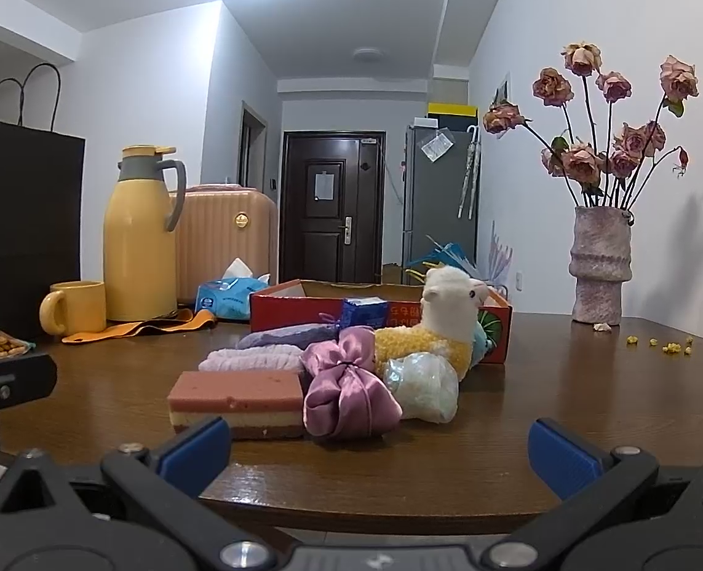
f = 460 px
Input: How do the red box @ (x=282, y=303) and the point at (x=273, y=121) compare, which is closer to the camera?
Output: the red box @ (x=282, y=303)
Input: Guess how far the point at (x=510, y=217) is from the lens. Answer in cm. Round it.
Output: ~241 centimetres
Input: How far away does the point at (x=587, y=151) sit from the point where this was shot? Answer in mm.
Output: ~694 millimetres
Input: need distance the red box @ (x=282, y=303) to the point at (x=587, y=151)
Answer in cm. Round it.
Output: ~57 centimetres
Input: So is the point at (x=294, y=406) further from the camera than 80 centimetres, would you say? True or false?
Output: false
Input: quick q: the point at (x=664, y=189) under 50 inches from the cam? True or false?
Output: true
